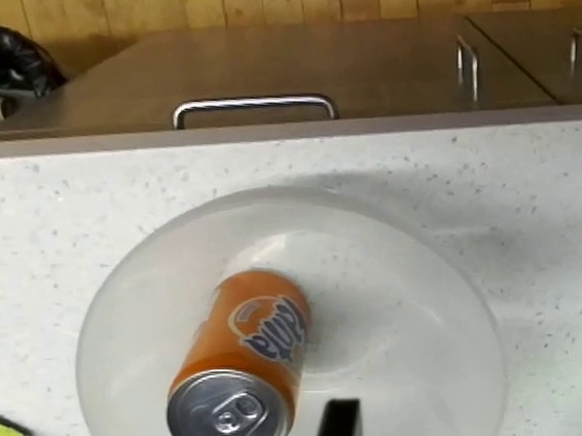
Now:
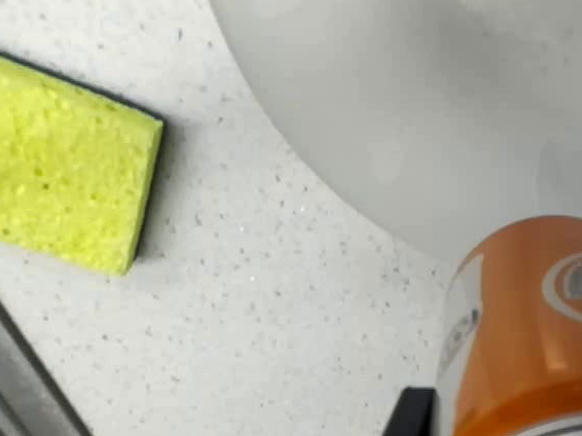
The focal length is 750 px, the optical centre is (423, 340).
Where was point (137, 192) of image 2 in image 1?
out of view
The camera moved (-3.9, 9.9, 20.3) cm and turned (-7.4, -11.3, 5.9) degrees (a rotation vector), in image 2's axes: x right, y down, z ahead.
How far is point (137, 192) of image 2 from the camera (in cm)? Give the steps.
Same point in image 1: out of view, so can't triangulate
Depth by eye ≈ 28.9 cm
